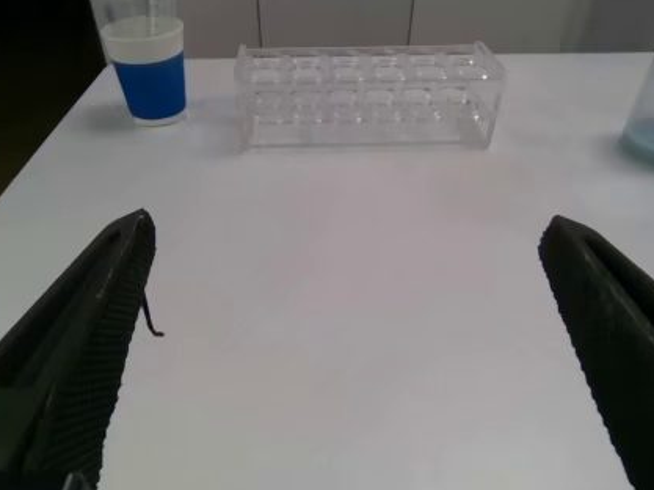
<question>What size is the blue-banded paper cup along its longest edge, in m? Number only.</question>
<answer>0.103</answer>
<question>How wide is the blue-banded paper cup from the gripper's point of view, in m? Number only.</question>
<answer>0.063</answer>
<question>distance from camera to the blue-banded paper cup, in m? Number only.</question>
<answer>0.469</answer>
